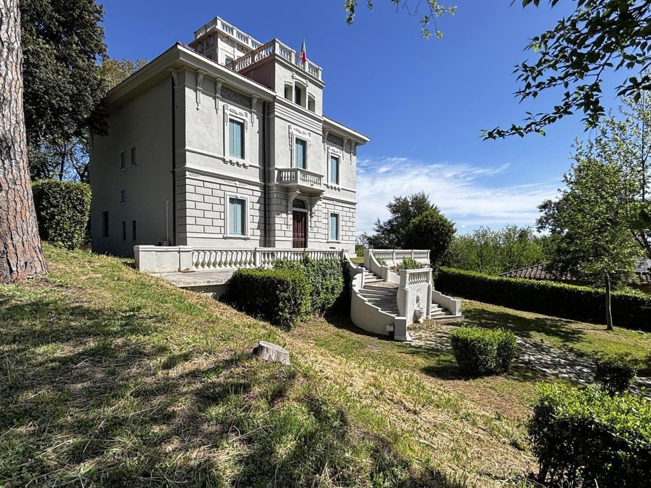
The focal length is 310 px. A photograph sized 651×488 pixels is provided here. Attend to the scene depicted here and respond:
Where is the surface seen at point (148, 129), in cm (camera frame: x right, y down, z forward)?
(-869, -564, 1514)

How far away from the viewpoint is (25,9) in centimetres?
1306

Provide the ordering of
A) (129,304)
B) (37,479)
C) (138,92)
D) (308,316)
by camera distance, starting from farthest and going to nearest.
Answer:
(138,92) > (308,316) > (129,304) > (37,479)

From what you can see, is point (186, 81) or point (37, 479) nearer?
point (37, 479)

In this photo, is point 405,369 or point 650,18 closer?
point 650,18

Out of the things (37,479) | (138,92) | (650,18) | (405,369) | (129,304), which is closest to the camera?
(37,479)

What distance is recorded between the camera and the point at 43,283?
17.8 feet

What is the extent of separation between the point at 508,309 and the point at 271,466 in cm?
2117

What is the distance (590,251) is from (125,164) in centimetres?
2331

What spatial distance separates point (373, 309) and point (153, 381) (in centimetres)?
1067

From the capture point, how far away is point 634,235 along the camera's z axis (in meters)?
13.0

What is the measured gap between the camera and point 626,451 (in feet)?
9.09

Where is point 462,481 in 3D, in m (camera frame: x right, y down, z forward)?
(1.08, 1.88, 2.54)

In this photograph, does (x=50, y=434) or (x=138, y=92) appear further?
(x=138, y=92)

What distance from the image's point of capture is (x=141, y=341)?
12.8 ft

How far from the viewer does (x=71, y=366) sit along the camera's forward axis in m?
3.15

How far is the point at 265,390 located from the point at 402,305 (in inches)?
405

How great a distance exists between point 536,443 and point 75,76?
2130 cm

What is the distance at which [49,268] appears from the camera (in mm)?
6417

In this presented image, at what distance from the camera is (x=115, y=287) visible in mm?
6368

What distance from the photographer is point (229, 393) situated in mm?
3047

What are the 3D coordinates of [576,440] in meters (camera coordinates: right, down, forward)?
(2.40, 1.89, 3.08)

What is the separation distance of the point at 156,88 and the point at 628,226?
17.4 metres
